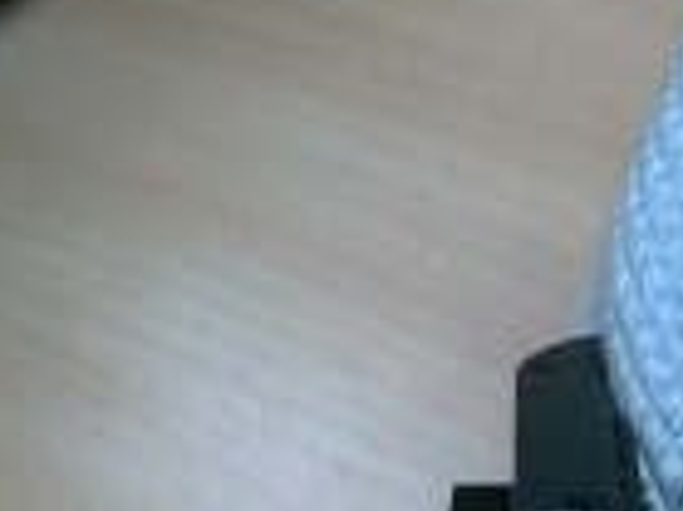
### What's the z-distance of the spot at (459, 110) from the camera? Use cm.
approx. 19.3 cm

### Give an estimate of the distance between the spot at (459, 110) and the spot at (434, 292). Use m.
approx. 0.039 m

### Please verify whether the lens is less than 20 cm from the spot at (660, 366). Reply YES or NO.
YES

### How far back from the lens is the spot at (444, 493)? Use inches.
approx. 5.9 in

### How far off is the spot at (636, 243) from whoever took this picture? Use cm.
approx. 9.4 cm

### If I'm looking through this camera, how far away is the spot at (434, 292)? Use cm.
approx. 17.1 cm

